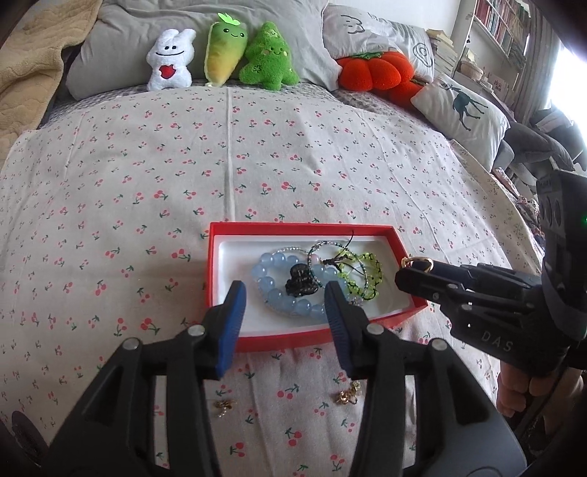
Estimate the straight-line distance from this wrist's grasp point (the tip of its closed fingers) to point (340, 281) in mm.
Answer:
65

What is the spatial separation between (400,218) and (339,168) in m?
0.12

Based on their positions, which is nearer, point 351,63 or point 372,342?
point 372,342

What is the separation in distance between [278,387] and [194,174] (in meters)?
0.25

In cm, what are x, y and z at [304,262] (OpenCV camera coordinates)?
(1.7, 2.5, 18.1)

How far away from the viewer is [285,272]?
170 mm

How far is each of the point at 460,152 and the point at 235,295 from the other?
2.425 feet

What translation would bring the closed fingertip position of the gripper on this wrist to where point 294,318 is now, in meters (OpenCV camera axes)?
(0.008, 0.029, 0.026)

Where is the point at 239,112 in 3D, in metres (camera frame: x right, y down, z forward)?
(-0.076, -0.205, 0.346)

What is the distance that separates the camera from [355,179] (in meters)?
0.34

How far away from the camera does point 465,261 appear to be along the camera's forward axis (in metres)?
0.28

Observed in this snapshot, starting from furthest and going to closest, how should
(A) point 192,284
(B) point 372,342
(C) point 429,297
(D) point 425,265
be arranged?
(A) point 192,284, (D) point 425,265, (C) point 429,297, (B) point 372,342

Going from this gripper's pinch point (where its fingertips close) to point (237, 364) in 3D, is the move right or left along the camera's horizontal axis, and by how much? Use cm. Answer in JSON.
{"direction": "left", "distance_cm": 3.6}

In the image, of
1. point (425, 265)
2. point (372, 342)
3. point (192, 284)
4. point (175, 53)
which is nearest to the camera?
point (372, 342)

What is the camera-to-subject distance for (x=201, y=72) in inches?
17.26

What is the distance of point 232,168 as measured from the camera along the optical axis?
0.29 meters

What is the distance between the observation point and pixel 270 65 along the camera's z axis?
453 millimetres

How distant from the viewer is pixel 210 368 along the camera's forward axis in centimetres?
6.2

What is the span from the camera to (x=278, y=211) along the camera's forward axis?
26.0 centimetres

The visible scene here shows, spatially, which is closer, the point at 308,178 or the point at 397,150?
the point at 308,178

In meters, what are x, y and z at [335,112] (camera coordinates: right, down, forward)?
(0.107, -0.248, 0.415)

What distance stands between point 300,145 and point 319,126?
0.08m

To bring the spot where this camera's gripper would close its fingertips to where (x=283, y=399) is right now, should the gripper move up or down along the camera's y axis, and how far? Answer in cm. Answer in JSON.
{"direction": "down", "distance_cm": 9.9}

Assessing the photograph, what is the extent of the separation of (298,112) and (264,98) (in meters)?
0.07

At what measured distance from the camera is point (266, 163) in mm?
308

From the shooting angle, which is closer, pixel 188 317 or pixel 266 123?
pixel 188 317

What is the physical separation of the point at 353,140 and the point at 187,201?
31.8cm
